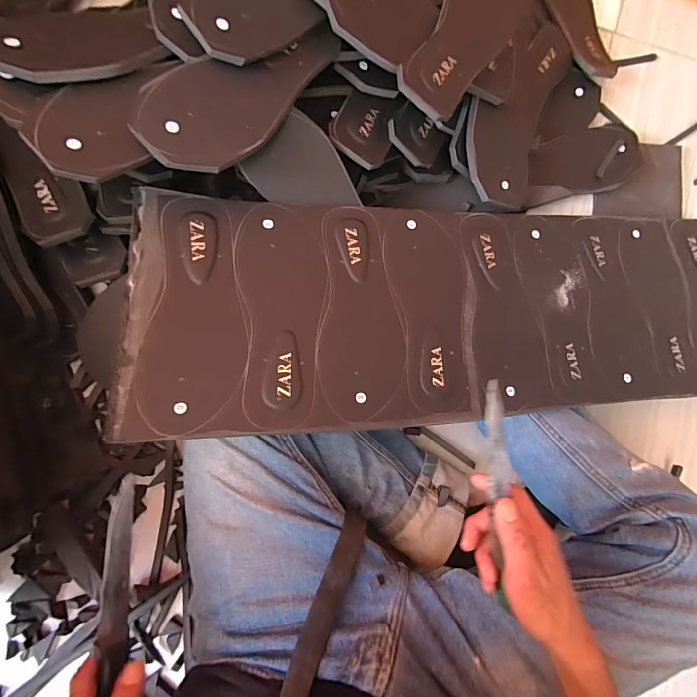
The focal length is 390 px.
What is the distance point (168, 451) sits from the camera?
505 mm

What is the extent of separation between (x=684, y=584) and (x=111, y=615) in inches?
20.30

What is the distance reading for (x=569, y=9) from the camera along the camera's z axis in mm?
587

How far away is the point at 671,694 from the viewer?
0.497m

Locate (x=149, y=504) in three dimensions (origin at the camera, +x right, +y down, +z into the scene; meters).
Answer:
(-0.255, 0.202, 0.523)

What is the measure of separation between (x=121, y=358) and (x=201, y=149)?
218mm

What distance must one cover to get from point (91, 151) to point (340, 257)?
0.842 feet

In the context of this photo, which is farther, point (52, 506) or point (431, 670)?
point (52, 506)

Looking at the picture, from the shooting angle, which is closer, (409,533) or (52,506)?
(409,533)

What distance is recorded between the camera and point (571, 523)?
41.7cm

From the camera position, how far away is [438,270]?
1.527 feet

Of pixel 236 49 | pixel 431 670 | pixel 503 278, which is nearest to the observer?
pixel 431 670

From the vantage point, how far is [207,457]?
15.97 inches

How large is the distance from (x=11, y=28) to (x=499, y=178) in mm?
551

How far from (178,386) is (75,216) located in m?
0.256

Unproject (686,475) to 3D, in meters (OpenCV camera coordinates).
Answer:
(0.492, 0.183, 0.524)

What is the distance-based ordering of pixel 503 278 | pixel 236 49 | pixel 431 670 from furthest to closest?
pixel 503 278 → pixel 236 49 → pixel 431 670

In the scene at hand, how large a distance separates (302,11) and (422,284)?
320 mm

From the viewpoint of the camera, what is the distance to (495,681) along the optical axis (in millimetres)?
355

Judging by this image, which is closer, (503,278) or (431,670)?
(431,670)

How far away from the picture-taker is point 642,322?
0.493 metres

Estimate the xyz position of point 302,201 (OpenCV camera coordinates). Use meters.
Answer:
(-0.053, -0.178, 0.468)

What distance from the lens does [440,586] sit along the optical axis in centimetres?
39.7
